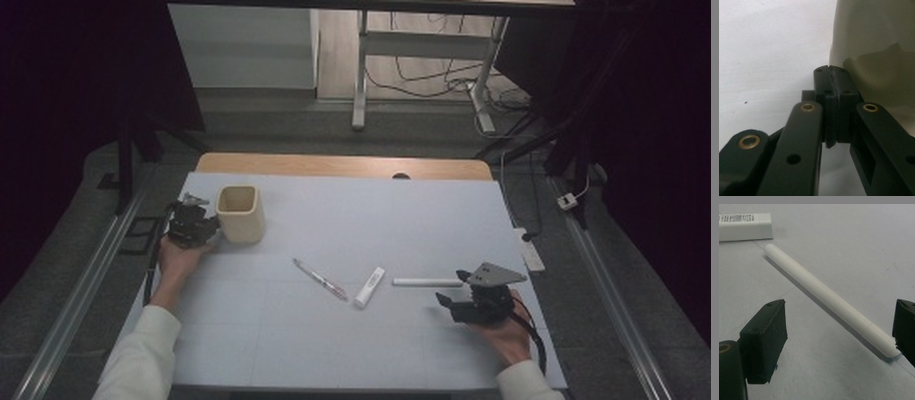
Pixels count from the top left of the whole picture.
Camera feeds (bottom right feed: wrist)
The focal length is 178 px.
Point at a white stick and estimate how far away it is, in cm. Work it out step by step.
Pixel: (827, 300)
Edge pixels: (767, 245), (897, 354)
Span in pixels = √((897 − 767)² + (354 − 245)²) = 170 px
Real span ≈ 14.4 cm
Distance = focal length × real span ÷ span in pixels = 178 × 14.4 ÷ 170 = 15.1 cm
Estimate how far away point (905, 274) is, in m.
0.177
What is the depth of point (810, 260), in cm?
17.6
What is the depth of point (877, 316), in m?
0.145
